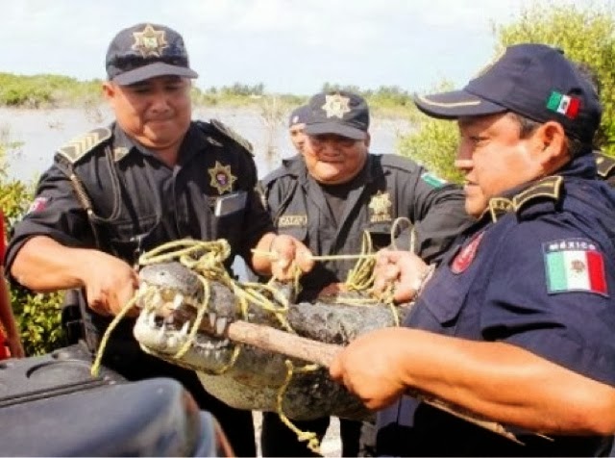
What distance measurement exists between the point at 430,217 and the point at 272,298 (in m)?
1.60

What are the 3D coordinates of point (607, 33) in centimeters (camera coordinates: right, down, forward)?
(410, -267, 1372)

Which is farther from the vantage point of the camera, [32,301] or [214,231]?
[32,301]

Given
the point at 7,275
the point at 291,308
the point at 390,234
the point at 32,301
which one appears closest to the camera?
the point at 291,308

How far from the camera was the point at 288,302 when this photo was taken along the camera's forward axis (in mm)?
2867

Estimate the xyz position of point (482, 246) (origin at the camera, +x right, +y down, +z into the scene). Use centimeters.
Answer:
(38, 4, 216)

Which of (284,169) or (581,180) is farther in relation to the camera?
(284,169)

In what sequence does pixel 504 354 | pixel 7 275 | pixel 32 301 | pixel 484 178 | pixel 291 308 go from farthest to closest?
1. pixel 32 301
2. pixel 7 275
3. pixel 291 308
4. pixel 484 178
5. pixel 504 354

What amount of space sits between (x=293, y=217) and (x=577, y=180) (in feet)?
8.15

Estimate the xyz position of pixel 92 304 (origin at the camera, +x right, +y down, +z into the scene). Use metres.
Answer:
(-0.63, 0.22, 2.93)

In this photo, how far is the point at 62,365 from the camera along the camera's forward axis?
2.72m

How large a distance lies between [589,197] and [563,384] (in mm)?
451

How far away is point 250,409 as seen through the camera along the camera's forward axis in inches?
120

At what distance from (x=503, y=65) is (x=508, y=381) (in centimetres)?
79

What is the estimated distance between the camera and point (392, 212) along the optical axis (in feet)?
14.9

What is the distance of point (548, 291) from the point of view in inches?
75.8

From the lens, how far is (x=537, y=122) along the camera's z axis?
2.23 meters

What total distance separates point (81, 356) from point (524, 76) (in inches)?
61.1

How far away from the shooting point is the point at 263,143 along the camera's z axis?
62.3 ft

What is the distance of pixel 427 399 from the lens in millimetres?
2115

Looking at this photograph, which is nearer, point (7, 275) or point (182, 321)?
point (182, 321)

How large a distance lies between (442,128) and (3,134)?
18.7ft

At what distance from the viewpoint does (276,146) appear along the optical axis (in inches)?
734
